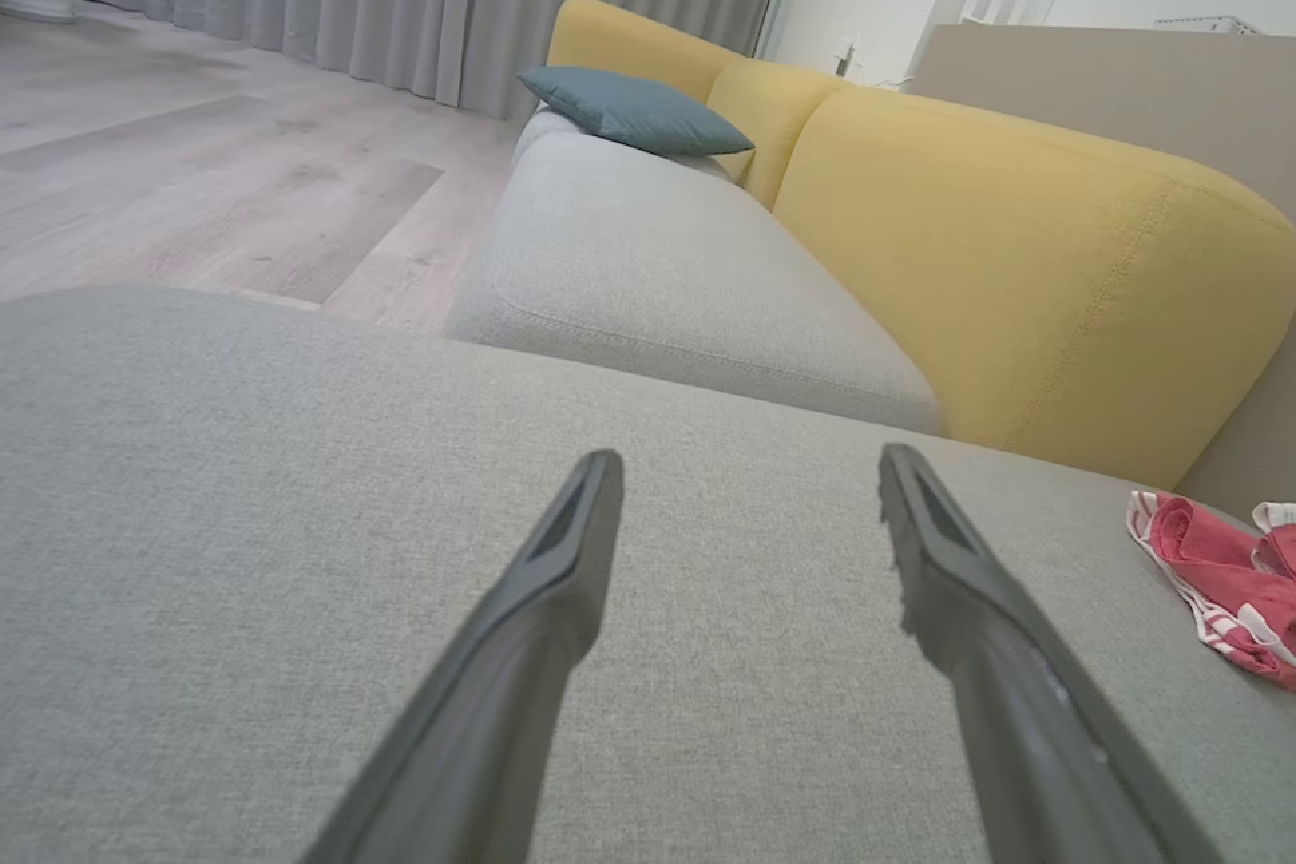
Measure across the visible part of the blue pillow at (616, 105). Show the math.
Actual size: about 66.0 cm
Edge pixels: (519, 77), (753, 146)
Apparent size = sqrt((753 - 519)^2 + (146 - 77)^2) = 244 px
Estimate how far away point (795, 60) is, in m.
2.79
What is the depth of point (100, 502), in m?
0.23
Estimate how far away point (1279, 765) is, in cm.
32.2
